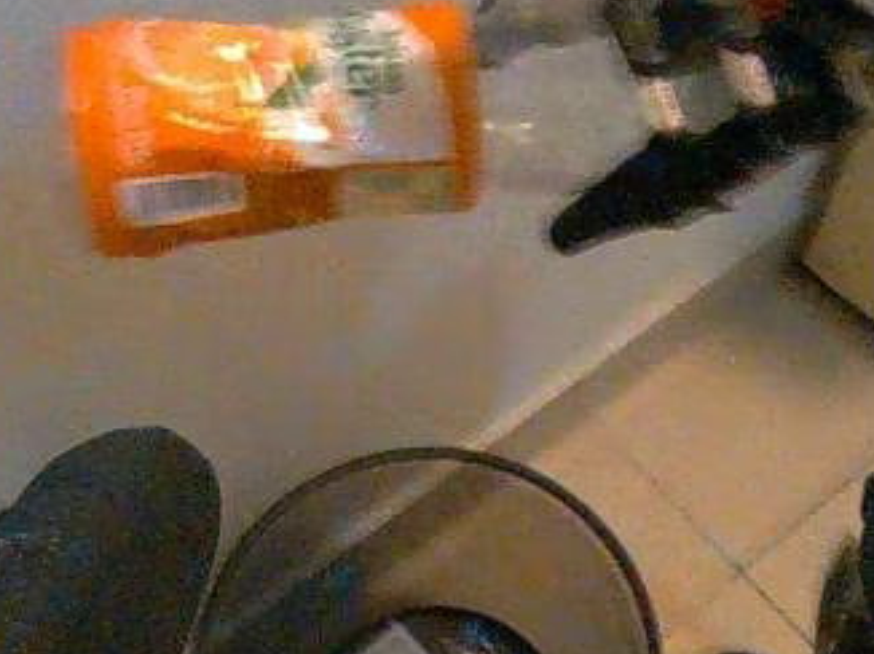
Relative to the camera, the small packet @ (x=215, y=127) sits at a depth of 0.25 metres.
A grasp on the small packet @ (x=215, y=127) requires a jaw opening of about 0.05 metres.
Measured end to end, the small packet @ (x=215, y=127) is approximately 0.10 metres.
